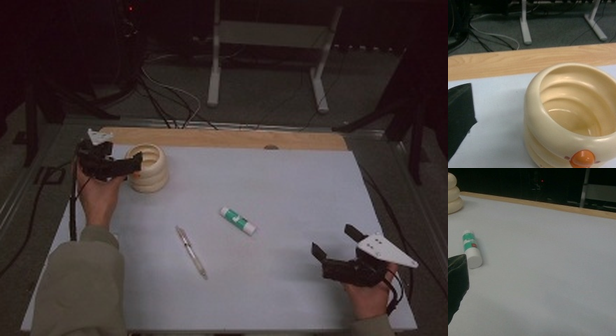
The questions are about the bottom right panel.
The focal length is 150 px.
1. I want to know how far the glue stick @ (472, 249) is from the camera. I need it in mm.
252 mm
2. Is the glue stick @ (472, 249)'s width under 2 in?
yep
